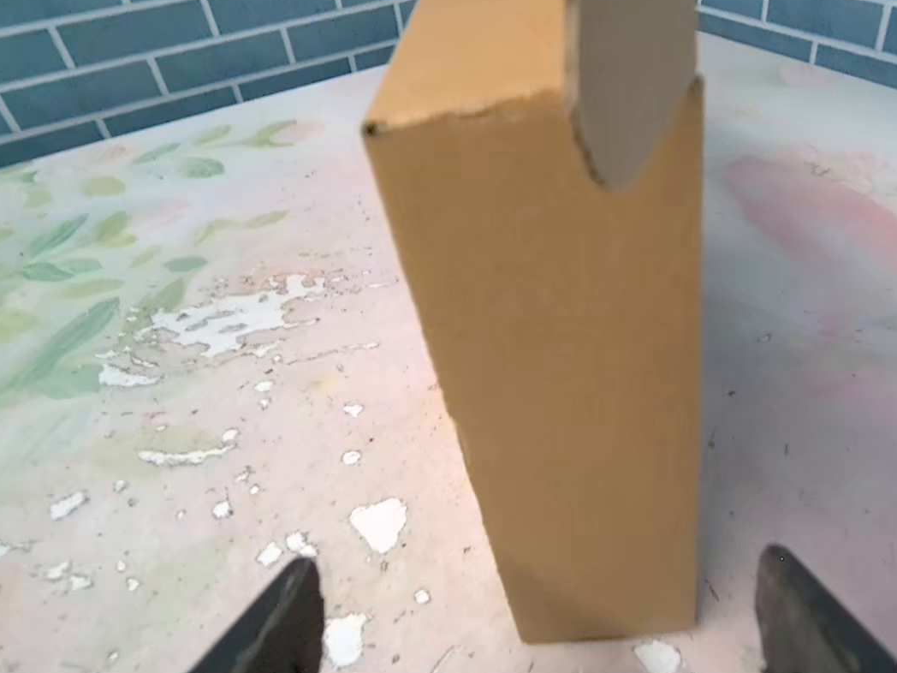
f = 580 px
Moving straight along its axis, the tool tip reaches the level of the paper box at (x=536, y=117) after 0.9 in.
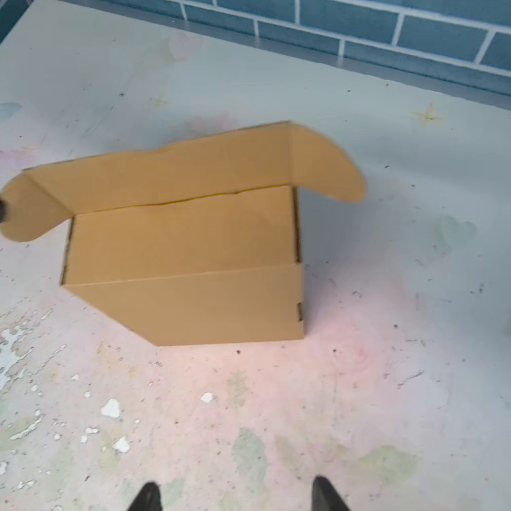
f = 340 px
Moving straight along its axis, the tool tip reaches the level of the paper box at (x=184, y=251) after 5.4 in.
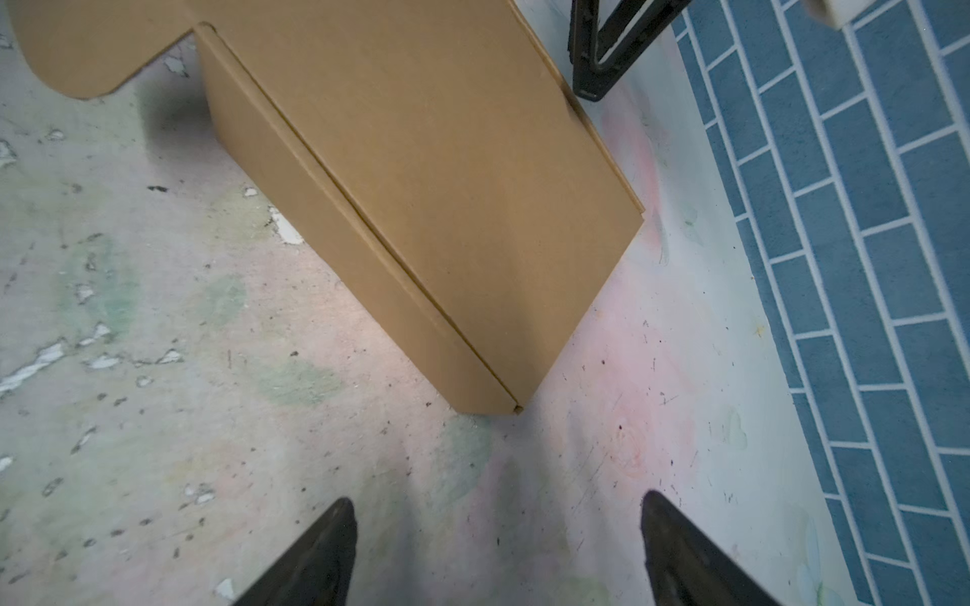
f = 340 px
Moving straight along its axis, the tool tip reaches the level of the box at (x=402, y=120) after 3.5 in.
